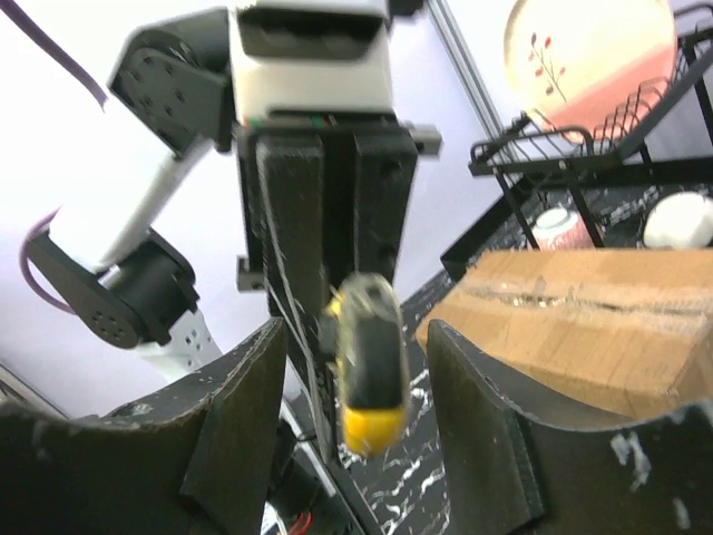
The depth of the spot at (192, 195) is 77cm.
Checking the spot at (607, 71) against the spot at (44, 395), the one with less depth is the spot at (607, 71).
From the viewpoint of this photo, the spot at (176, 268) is 41cm away.
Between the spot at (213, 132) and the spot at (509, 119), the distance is 84cm.
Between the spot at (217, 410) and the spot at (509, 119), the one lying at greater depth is the spot at (509, 119).
